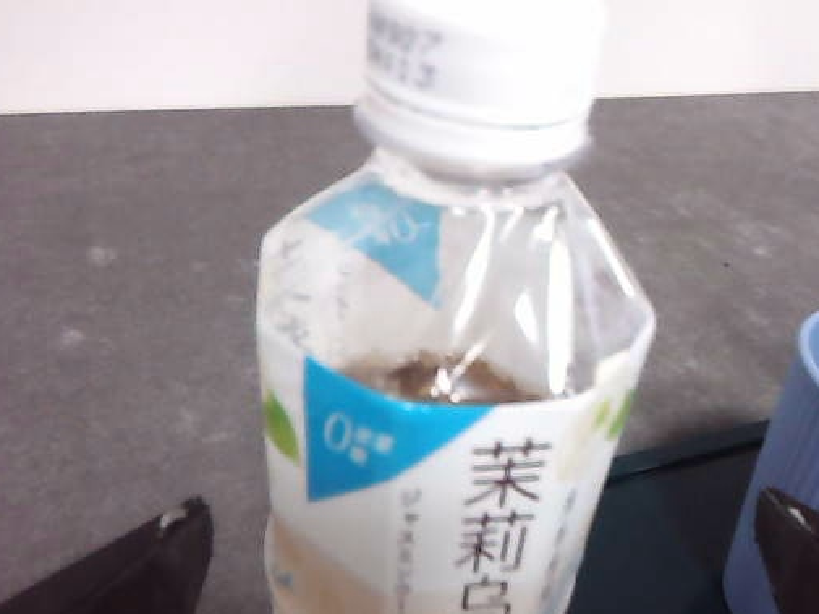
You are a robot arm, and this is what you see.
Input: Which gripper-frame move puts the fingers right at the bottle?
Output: 0.5cm left, 3.9cm up, 1.3cm back
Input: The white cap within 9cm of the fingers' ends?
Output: Yes
